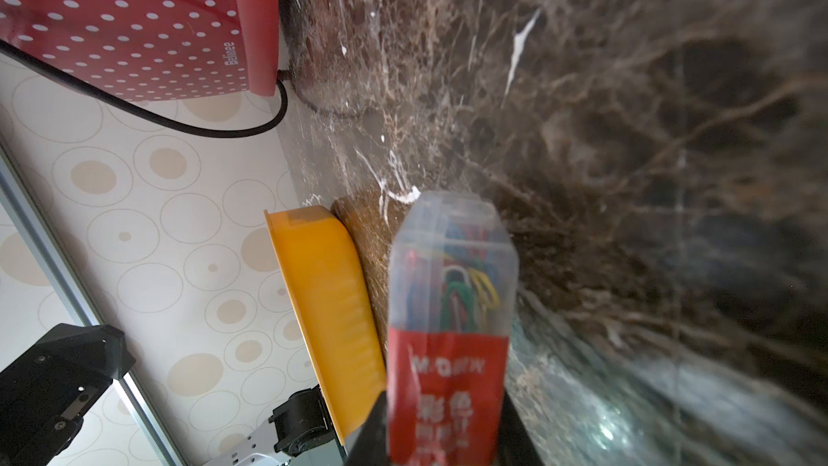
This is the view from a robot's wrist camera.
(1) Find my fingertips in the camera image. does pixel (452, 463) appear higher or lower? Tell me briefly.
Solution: In the camera image, pixel (452, 463) appears lower than the fingertips.
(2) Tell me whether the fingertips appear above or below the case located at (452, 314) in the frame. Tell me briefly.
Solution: The fingertips appear below the case located at (452, 314) in the frame.
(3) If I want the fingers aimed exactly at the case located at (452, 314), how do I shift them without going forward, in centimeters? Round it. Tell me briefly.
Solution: Adjust 0 cm to the right and 5 cm up.
